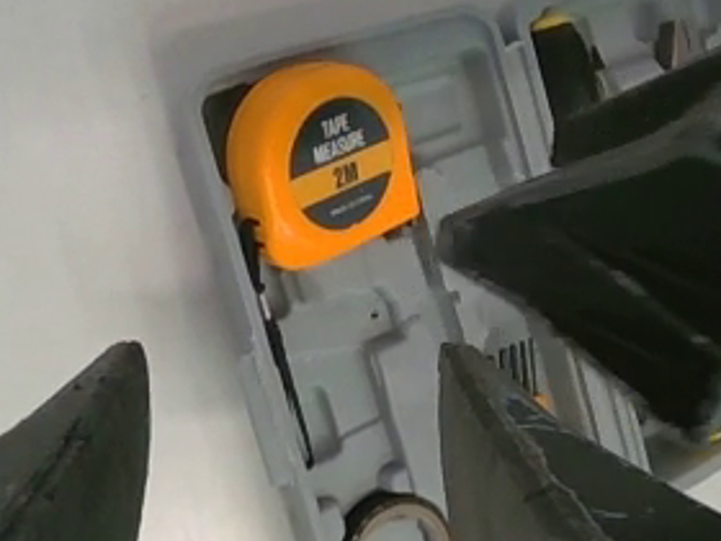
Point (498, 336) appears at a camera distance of 362 mm.
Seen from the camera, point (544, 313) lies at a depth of 232 mm.
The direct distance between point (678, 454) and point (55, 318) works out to 247 mm.
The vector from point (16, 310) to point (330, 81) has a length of 115 mm.
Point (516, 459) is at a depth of 100 mm.
